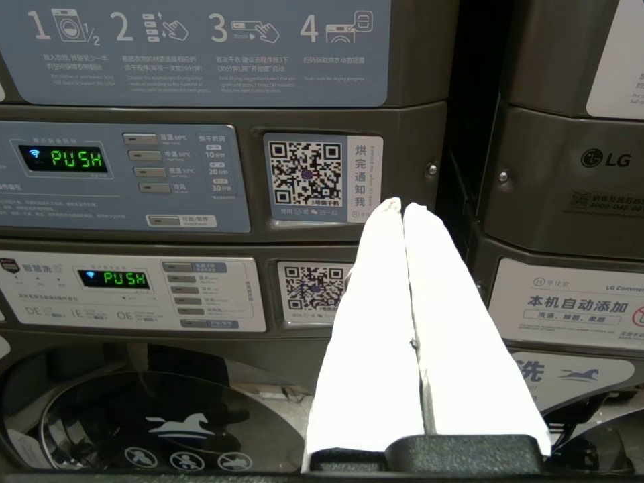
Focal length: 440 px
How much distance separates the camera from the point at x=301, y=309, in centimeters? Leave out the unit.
48.8

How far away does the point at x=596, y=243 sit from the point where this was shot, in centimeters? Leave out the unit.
38.6

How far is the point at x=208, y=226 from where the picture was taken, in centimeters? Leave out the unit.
42.3

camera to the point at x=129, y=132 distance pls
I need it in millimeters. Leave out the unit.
374

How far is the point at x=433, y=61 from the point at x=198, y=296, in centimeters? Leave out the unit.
32.5

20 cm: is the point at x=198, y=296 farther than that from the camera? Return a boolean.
True

